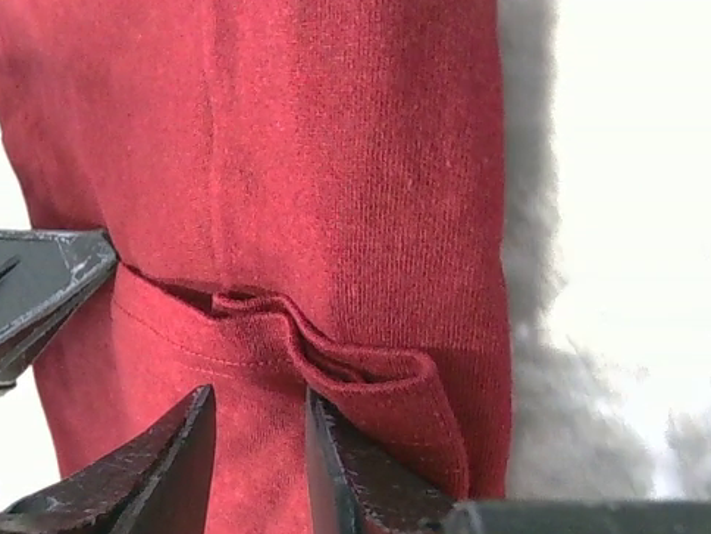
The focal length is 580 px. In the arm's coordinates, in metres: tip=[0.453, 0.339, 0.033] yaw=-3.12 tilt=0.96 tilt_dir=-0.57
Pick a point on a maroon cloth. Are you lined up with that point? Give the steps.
Maroon cloth: pixel (279, 143)
Going straight down, the gripper lands at: (276, 393)
Offset right in the image ≈ 0.006 m
Offset up in the image ≈ 0.064 m
Image right, in the arm's axes = (cos(yaw), sin(yaw)) = (cos(-3.12), sin(-3.12)) = (-1.000, -0.022)
Image up, in the arm's axes = (-sin(yaw), cos(yaw)) = (0.022, -1.000)
Move = offset right · image right + offset up · image up = 0.006 · (-1.000, -0.022) + 0.064 · (0.022, -1.000) = (-0.005, -0.064) m
New position = tip + move = (0.453, 0.339) + (-0.005, -0.064) = (0.448, 0.275) m
Distance to move = √((-0.005)² + (-0.064)²) = 0.064 m
Lined up (within 0.02 m)? 0.064 ≥ 0.02, so no
